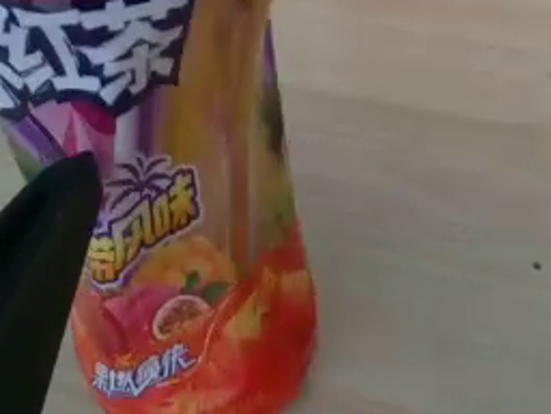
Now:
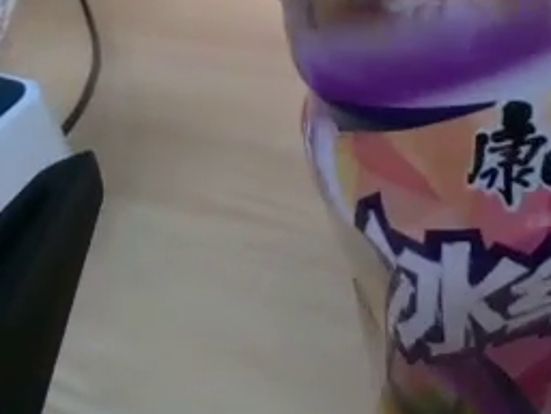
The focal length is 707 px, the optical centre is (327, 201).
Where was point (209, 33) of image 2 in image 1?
out of view
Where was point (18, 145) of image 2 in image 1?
out of view
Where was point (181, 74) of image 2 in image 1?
out of view
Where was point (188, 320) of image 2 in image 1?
out of view
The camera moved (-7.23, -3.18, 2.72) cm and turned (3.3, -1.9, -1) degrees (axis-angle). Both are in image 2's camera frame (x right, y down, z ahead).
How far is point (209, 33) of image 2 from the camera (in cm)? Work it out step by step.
Match in image 1: out of view, so can't triangulate
Estimated depth ~ 44.3 cm
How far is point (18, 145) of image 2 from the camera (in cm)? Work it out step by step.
Match in image 1: out of view, so can't triangulate
Estimated depth ~ 26.8 cm
